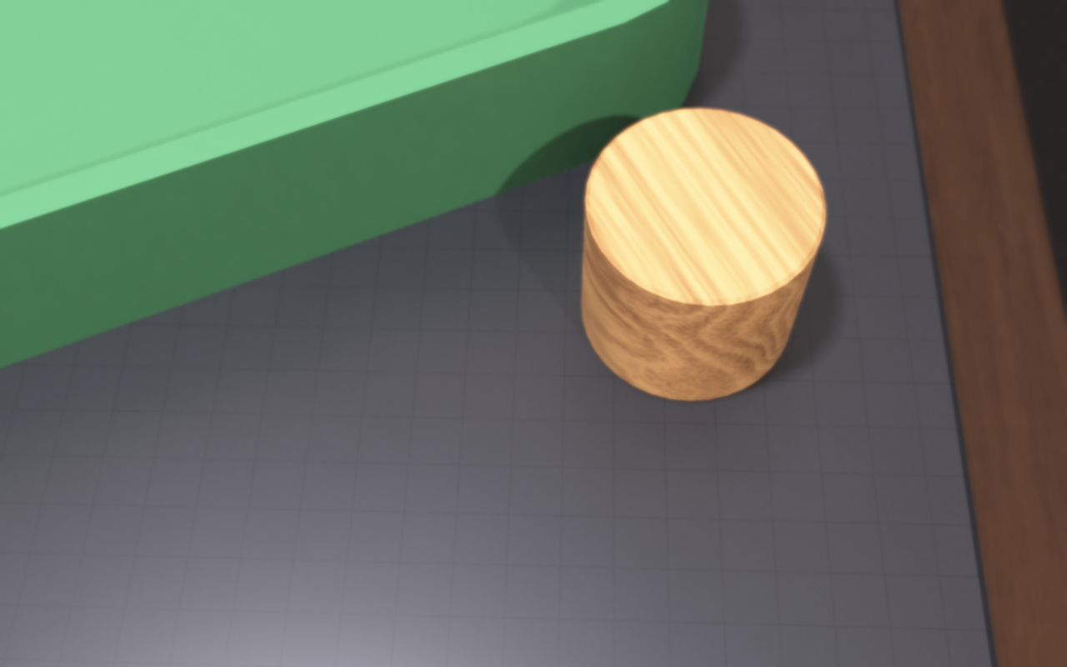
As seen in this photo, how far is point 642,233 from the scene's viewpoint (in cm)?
23.8

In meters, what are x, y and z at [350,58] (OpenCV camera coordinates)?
(-0.045, -0.067, 0.310)

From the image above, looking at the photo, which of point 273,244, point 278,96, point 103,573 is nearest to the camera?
point 103,573

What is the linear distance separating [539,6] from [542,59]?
63 mm

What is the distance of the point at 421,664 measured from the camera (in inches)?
9.45

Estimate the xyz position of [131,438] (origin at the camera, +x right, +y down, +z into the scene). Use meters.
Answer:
(-0.084, 0.022, 0.264)

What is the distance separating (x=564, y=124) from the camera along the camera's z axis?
0.281 metres

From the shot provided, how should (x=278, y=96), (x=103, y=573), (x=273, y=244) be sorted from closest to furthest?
(x=103, y=573), (x=273, y=244), (x=278, y=96)

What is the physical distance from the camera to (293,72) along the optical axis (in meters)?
0.308

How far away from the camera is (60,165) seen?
0.968ft

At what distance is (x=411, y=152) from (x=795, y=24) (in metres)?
0.112

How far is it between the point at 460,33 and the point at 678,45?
6.1 centimetres

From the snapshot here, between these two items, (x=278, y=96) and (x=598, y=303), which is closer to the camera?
(x=598, y=303)

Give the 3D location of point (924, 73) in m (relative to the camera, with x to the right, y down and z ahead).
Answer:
(0.367, -0.243, 1.183)

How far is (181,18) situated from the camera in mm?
317

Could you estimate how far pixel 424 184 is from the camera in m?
0.279

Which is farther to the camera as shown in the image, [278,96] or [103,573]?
[278,96]

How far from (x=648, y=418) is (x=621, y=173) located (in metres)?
0.053

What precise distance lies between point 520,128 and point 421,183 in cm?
2.5

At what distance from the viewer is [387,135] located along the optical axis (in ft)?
0.852

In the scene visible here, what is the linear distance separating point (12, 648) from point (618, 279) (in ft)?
0.447

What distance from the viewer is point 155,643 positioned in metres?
0.243

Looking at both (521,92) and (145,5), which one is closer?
(521,92)
